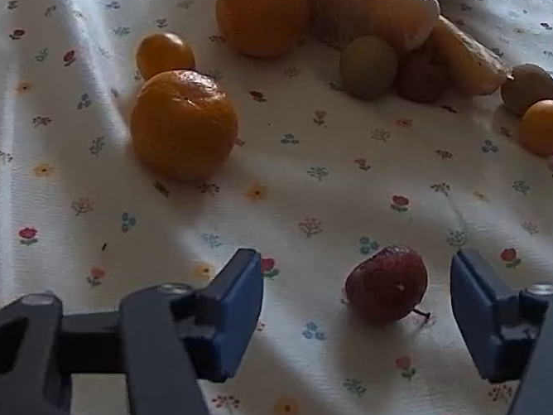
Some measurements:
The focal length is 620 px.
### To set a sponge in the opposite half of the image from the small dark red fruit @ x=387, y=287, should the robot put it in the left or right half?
left

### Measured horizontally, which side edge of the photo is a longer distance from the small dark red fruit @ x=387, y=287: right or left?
left

